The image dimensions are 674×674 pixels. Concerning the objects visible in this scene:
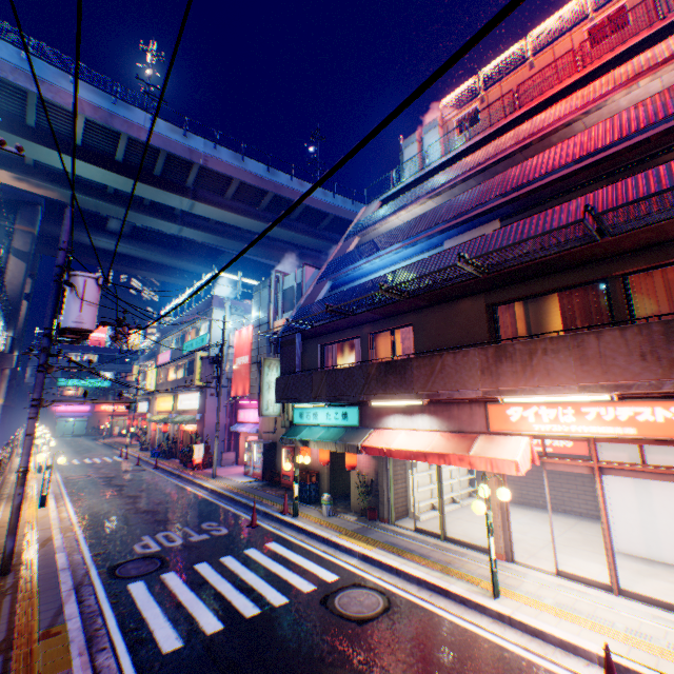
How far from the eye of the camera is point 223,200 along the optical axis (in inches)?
1310

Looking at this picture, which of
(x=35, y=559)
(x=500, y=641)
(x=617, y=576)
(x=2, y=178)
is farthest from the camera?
(x=2, y=178)

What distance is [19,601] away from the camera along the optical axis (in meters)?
7.04

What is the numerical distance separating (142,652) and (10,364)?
36.9 meters

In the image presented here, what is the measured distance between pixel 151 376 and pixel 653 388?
3951 cm

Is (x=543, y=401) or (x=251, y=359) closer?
(x=543, y=401)

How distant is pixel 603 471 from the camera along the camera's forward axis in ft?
24.9

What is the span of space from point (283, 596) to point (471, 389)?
6500 millimetres

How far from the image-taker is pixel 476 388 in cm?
840

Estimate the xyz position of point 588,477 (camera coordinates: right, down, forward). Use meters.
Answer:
(9.17, 5.13, 12.30)

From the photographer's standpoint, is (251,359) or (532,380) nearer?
(532,380)

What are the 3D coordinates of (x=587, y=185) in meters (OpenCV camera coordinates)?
(7.33, -4.43, 9.88)

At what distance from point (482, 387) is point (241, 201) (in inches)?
1292

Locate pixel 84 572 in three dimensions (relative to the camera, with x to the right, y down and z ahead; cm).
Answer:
(-655, 611, 875)

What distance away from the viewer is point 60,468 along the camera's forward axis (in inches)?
990

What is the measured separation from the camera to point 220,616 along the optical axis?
685 centimetres

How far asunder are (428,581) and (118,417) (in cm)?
7093

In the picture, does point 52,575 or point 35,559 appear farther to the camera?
point 35,559

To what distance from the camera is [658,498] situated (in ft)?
28.9

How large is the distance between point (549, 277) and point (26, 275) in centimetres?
4379

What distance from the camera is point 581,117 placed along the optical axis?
1129cm

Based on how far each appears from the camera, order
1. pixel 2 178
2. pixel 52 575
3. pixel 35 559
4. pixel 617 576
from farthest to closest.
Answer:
pixel 2 178 > pixel 35 559 > pixel 52 575 > pixel 617 576

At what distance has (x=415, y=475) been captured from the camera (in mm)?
12883
